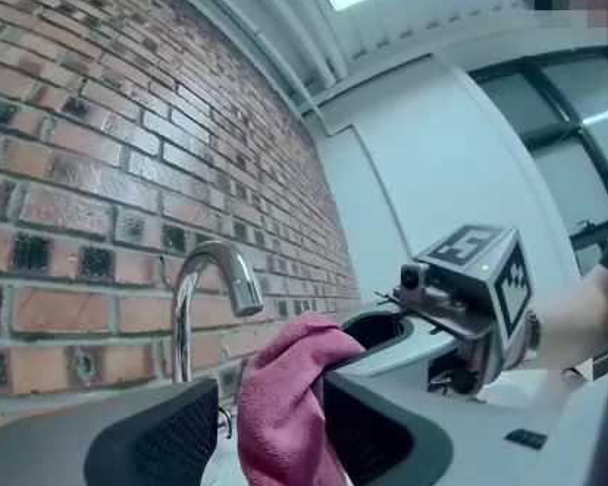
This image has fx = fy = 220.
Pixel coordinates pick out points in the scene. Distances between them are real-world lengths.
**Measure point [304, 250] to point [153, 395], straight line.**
about 30.1 inches

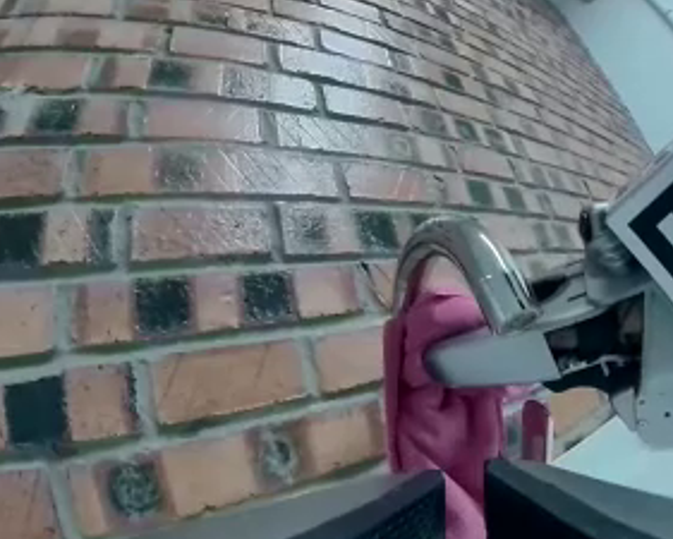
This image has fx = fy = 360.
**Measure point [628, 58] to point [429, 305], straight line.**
about 67.1 inches

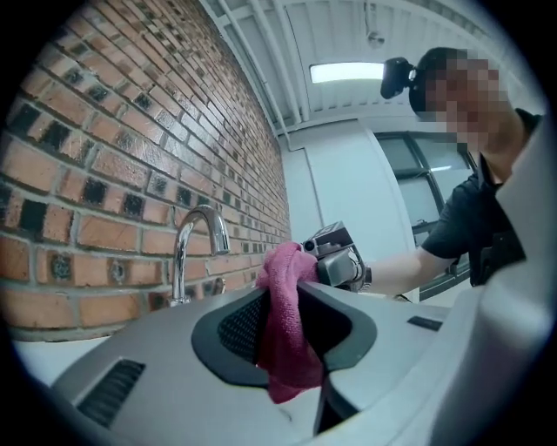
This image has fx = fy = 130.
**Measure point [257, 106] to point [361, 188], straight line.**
about 57.0 inches

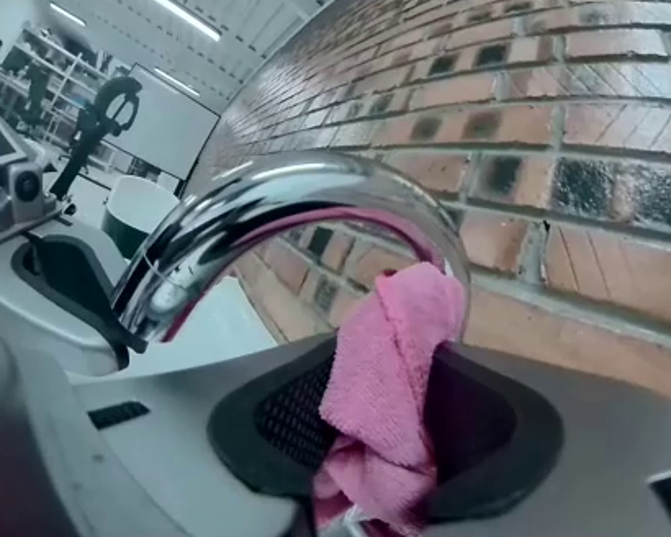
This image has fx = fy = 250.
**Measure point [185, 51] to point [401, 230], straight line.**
about 223.1 inches

